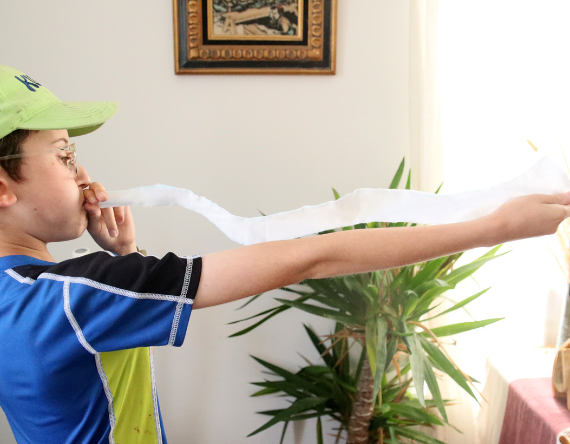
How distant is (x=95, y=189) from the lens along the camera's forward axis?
2.96ft

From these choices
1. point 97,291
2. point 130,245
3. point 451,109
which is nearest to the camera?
point 97,291

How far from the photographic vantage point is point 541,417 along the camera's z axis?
1.38 m

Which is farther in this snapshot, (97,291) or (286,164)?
(286,164)

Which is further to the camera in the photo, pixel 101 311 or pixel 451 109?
pixel 451 109

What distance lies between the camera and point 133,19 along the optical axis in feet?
5.72

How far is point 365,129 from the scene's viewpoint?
1845 mm

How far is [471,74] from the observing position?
1.73m

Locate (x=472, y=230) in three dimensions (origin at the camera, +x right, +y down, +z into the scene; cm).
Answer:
(29, 1, 73)

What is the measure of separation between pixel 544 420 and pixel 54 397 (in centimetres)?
132

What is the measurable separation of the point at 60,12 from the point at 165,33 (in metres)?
0.39

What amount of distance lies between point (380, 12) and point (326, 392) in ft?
4.80

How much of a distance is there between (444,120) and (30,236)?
4.58ft

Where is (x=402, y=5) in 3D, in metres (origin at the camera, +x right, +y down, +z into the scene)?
(0.44, -0.81, 1.76)

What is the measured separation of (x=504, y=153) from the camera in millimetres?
1784

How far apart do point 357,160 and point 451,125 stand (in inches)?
14.5

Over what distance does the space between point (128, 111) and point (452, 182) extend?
4.14ft

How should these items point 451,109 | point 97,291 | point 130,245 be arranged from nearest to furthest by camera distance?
point 97,291 → point 130,245 → point 451,109

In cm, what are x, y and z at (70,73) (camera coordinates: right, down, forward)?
(-81, -56, 177)

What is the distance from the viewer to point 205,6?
171cm

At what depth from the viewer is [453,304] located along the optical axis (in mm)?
1713

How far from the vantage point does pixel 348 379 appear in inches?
73.7

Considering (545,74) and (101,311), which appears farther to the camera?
(545,74)
